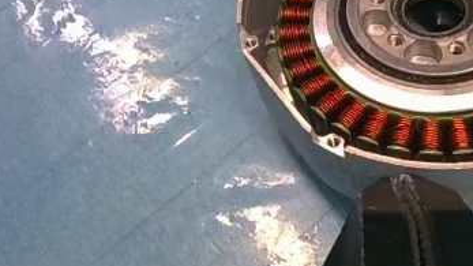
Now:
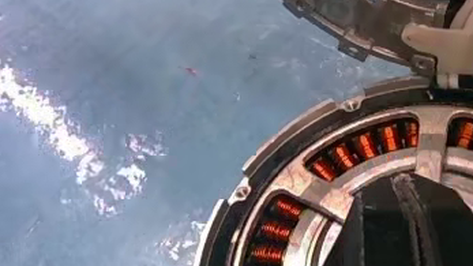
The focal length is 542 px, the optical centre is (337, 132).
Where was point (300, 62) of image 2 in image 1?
out of view
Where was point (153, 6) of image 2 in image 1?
out of view
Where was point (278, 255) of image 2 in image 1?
out of view
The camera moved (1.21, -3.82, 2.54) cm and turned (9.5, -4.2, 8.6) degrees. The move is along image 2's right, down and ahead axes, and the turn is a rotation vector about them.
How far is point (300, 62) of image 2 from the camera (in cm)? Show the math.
In image 1: out of view, so can't triangulate
Depth ~ 20.0 cm
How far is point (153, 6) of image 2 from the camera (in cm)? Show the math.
In image 1: out of view, so can't triangulate
Depth ~ 24.9 cm
